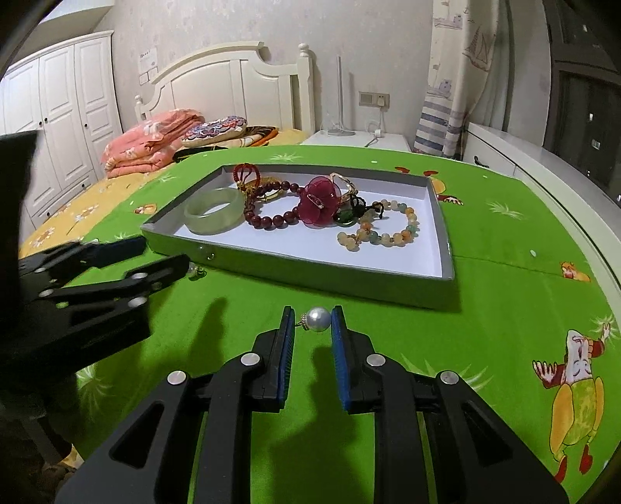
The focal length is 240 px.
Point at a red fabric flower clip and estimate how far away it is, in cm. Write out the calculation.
Pixel: (320, 198)
Edge pixels: (300, 197), (339, 205)
Size in the image = √((339 − 300)² + (205 − 197)²) = 40 px
Real size ≈ 3.9 cm
Distance = focal length × real size ÷ size in the image = 240 × 3.9 ÷ 40 = 23.4 cm
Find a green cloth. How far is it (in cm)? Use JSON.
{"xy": [311, 452], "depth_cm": 9.4}
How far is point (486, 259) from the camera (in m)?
0.187
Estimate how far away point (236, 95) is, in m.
1.225
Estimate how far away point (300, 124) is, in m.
1.291
